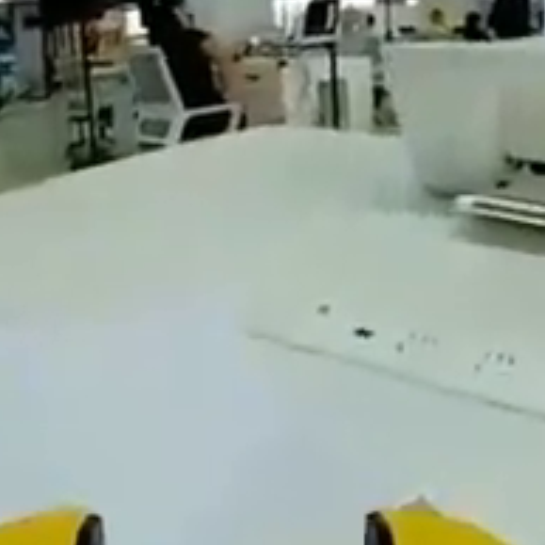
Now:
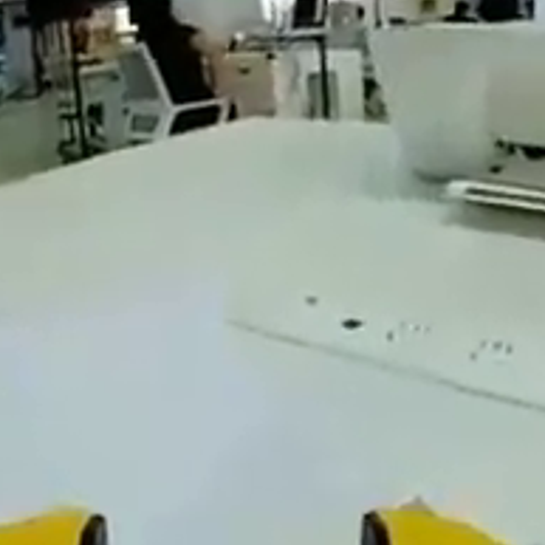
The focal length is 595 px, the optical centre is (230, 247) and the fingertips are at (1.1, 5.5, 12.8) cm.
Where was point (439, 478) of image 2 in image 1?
[443, 480]
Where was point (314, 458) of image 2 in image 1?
[327, 460]
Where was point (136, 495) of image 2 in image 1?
[141, 497]
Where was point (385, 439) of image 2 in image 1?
[391, 445]
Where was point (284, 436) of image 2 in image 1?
[298, 439]
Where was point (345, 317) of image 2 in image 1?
[356, 327]
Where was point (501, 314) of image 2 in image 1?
[505, 327]
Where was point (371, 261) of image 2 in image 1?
[380, 274]
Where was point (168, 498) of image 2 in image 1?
[174, 502]
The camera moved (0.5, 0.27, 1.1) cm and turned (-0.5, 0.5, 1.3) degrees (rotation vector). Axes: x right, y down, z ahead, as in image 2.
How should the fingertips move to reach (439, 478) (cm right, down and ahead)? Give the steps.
Same point in image 1: (443, 480)
Lens distortion: too large to triangulate
Depth ≈ 18.2 cm
Right of the camera ≈ 7.1 cm
Down from the camera ≈ 7.8 cm
Offset = (right, down, depth) - fingertips = (7.1, 7.8, 18.2) - (1.1, 5.5, 12.8) = (6.0, 2.3, 5.4) cm
Would the fingertips close on that exact spot? no
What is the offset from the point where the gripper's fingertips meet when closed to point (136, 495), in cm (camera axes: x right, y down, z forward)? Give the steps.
Same point in image 1: (141, 497)
Lens distortion: too large to triangulate
Depth ≈ 18.8 cm
Right of the camera ≈ -3.2 cm
Down from the camera ≈ 8.4 cm
Offset = (right, down, depth) - fingertips = (-3.2, 8.4, 18.8) - (1.1, 5.5, 12.8) = (-4.3, 2.9, 6.0) cm
Would the fingertips close on that exact spot? no
